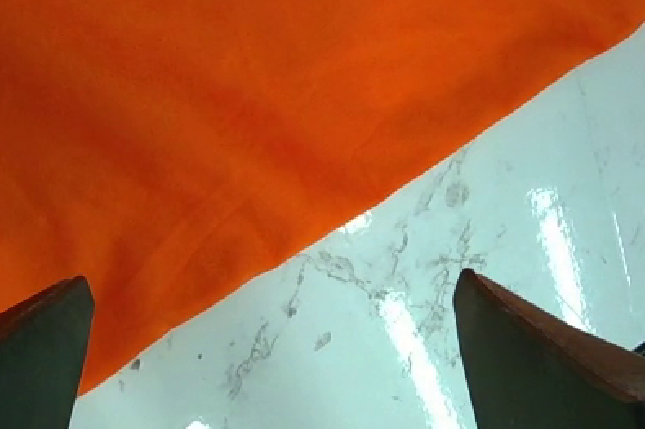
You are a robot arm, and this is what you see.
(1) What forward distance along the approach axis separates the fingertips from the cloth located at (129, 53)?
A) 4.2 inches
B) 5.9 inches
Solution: A)
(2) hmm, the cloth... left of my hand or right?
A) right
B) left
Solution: B)
